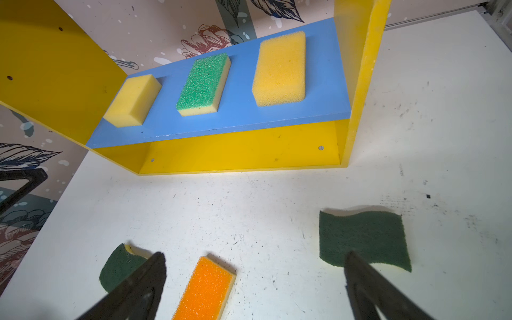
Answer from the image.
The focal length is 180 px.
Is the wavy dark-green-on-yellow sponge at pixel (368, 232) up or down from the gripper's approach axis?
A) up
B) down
B

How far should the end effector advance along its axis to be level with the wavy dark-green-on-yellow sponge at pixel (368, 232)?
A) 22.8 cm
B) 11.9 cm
B

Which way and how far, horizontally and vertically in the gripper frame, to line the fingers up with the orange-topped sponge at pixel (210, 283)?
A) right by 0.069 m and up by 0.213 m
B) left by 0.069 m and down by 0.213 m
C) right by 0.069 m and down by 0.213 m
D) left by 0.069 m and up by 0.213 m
B

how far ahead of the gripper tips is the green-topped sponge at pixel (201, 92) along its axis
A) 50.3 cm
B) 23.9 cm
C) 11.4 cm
B

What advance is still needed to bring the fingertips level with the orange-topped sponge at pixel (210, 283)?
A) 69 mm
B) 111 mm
B

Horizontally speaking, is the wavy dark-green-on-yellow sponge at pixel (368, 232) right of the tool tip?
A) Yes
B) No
A

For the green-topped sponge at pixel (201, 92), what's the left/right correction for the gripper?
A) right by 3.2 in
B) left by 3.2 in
B

